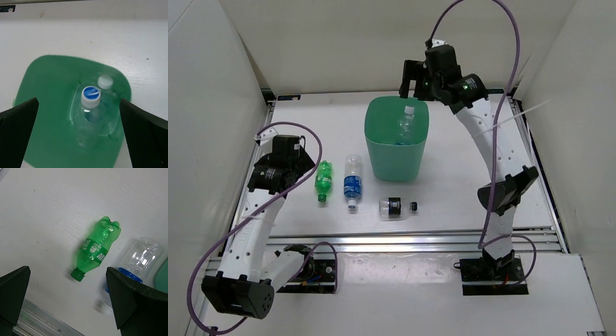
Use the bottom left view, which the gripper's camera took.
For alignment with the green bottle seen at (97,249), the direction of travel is right.
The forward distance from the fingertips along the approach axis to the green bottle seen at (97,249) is 11.6 cm.
